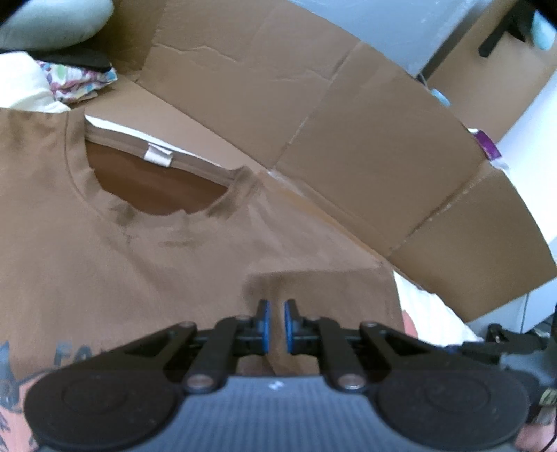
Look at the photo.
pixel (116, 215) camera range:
17 centimetres
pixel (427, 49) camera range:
24 centimetres
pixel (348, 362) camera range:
7 centimetres
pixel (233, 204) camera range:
24 centimetres
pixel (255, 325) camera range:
11 centimetres
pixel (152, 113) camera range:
32 centimetres
